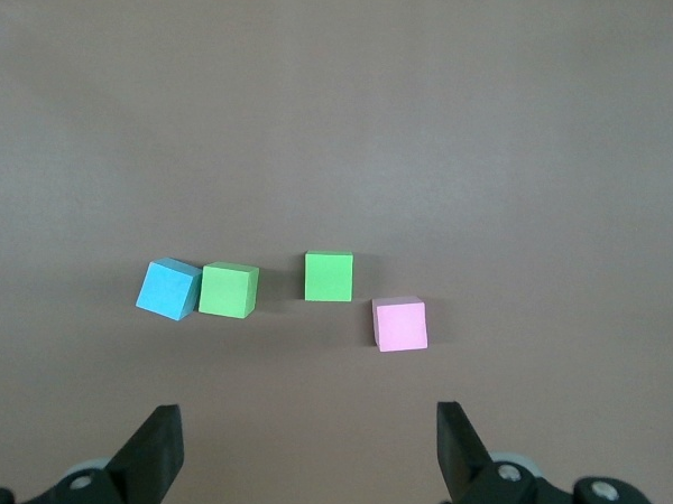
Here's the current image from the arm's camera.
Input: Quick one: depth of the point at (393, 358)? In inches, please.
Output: Around 24.4 inches.
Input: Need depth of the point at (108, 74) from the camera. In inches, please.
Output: About 23.4 inches from the camera.
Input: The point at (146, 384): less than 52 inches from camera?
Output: Yes.
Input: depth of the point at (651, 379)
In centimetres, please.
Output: Somewhere near 61.9 centimetres.
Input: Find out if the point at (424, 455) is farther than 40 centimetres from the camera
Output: Yes.
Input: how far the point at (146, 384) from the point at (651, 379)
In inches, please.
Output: Looks like 28.7 inches.
